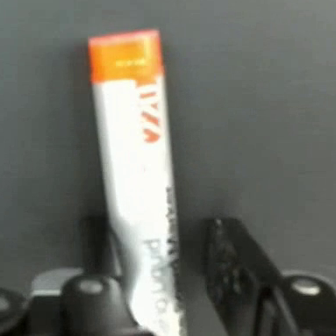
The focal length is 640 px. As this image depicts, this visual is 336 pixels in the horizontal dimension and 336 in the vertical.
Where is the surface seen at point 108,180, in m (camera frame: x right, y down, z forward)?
(-0.015, 0.003, 0.156)

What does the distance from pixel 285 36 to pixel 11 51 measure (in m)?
0.067

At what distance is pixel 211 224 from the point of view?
0.567 feet

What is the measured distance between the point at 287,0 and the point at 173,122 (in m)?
0.039

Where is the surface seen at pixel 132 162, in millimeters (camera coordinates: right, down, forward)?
(-9, -1, 152)

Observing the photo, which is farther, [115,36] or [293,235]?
[293,235]

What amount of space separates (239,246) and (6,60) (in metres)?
0.071

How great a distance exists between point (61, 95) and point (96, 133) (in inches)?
0.51

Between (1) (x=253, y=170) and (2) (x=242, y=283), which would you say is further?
(1) (x=253, y=170)

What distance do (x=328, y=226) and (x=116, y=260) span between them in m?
0.063

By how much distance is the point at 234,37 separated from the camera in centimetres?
16.4

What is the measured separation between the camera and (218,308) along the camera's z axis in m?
0.169

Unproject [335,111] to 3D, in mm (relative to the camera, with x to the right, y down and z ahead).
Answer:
(41, -14, 174)

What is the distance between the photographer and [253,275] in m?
0.143

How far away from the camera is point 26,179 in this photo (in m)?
0.162

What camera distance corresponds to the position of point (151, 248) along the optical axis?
0.515ft

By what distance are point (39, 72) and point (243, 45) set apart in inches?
1.98

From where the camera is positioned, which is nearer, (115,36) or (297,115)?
(115,36)

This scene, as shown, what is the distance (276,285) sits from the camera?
0.445 feet

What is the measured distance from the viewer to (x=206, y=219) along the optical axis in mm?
174

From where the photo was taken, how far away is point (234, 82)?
16.7 centimetres
